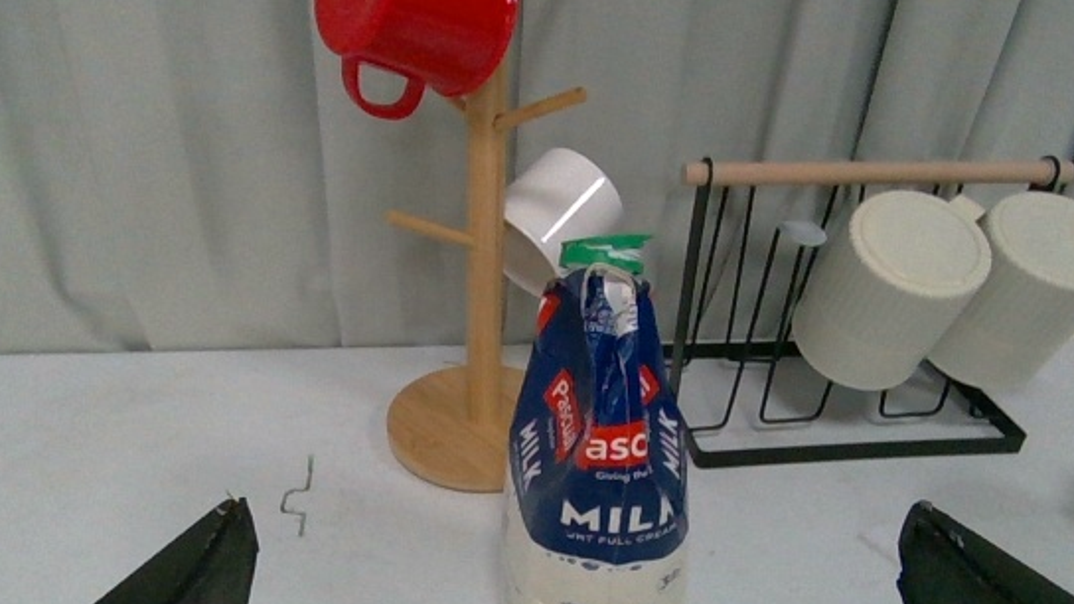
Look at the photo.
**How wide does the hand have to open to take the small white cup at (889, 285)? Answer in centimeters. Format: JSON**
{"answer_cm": 7.3}

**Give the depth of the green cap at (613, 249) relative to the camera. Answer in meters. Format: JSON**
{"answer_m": 0.279}

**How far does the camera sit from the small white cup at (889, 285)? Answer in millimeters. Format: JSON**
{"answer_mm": 407}

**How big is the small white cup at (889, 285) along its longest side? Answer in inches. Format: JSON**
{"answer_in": 4.8}

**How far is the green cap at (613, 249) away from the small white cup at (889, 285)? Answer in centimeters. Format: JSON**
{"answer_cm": 20.8}

